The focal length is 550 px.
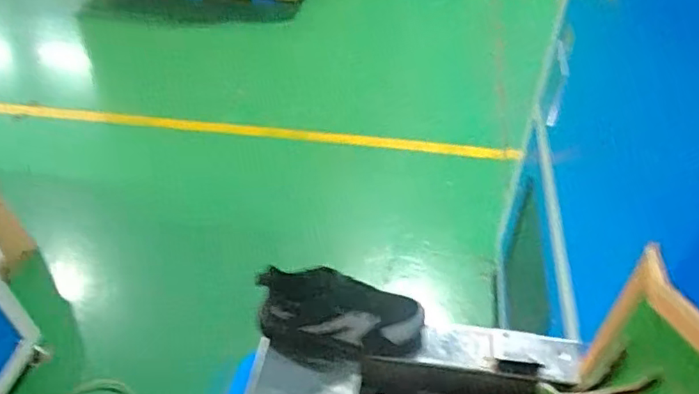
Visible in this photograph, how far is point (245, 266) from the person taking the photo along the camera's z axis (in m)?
2.05

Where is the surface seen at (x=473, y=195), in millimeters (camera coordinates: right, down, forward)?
(442, -5, 1955)

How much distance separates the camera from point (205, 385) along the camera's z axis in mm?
1809

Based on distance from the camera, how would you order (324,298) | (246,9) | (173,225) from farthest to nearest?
(246,9) > (173,225) > (324,298)

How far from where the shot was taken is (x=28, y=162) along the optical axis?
6.749 feet

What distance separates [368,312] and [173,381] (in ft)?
3.98

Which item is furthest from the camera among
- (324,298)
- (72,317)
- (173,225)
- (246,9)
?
(246,9)

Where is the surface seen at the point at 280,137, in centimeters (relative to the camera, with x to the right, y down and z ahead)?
(-27.9, -24.1, 221.6)

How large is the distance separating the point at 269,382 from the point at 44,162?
1.66m

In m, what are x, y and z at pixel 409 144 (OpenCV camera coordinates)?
(0.235, -0.203, 2.141)

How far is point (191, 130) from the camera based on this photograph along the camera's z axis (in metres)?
2.21

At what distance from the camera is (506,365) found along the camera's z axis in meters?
0.83

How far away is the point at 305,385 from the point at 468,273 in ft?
3.64

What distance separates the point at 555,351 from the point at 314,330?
368 mm

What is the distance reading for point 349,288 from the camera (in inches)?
33.28

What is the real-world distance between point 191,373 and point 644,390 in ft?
4.87

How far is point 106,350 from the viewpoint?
1.81m

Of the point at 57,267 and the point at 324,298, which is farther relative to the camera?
the point at 57,267

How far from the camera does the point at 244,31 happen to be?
280.5cm

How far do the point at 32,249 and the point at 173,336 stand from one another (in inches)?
21.20

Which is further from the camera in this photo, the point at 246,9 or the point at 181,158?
the point at 246,9

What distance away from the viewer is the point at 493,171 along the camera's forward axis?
2.00 m

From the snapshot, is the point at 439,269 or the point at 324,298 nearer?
the point at 324,298
